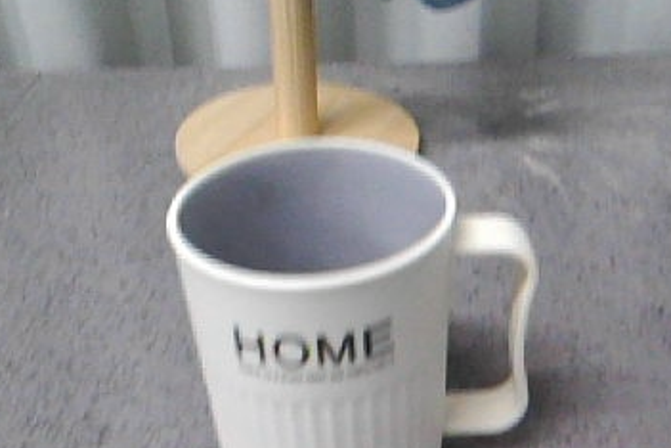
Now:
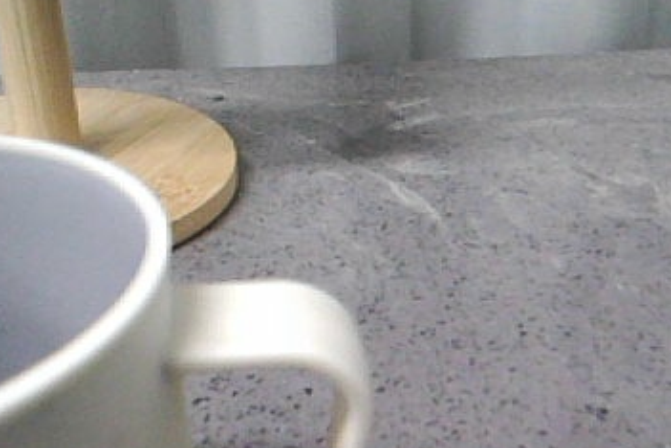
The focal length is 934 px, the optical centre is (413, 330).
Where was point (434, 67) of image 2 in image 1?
[557, 64]
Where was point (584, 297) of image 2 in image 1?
[655, 239]
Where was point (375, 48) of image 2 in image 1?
[510, 46]
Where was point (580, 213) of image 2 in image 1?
[659, 181]
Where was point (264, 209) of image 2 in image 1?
hidden
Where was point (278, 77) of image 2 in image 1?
[435, 69]
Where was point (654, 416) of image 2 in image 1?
out of view
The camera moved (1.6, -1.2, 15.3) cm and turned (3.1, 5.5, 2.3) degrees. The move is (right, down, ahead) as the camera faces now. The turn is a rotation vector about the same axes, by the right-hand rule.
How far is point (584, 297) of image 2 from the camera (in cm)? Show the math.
In image 1: (655, 239)
Lens distortion: small
With the camera's turn undone = (655, 239) rotated by (-3.1, -5.5, -2.3) degrees = (558, 283)
Disparity in x = 558 - 584 = -26 px
Pixels from centre = 558 - 413 = 145 px
Depth = (focal length · move right - pixels from centre · move ahead) / disparity = (934 · 1.6 - 145 · 15.3) / (-26) = (1494.4 - 2218.5) / (-26) = -724.1 / (-26) = 27.9 cm
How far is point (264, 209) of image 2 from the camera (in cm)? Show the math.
In image 1: hidden, so can't triangulate
Depth by eye ≈ 33.4 cm
